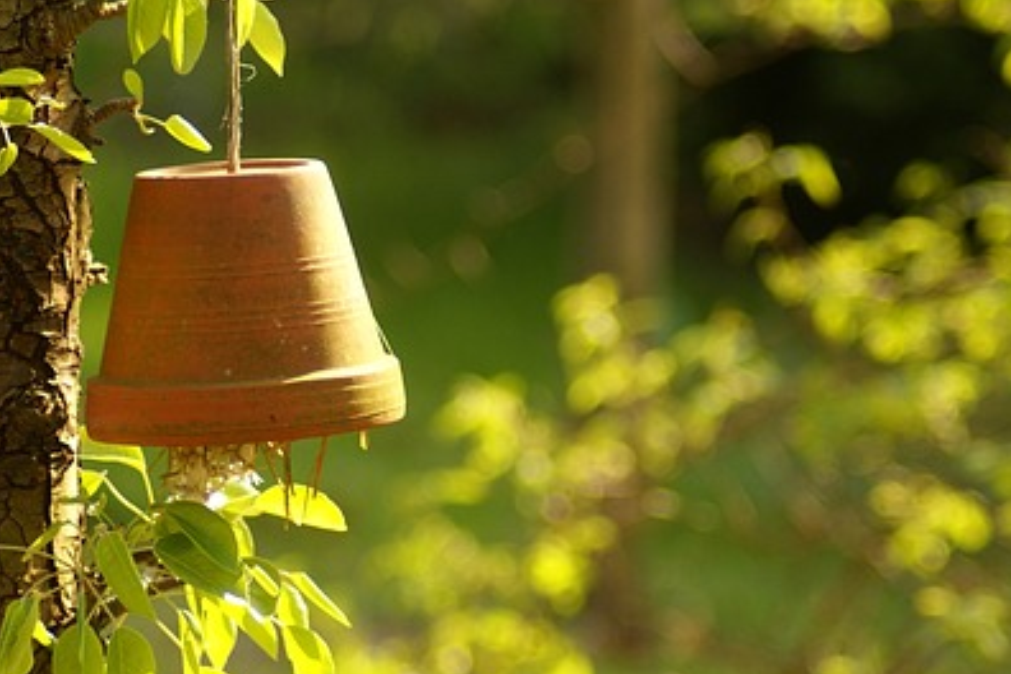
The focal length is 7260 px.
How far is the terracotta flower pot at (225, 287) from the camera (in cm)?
291.6
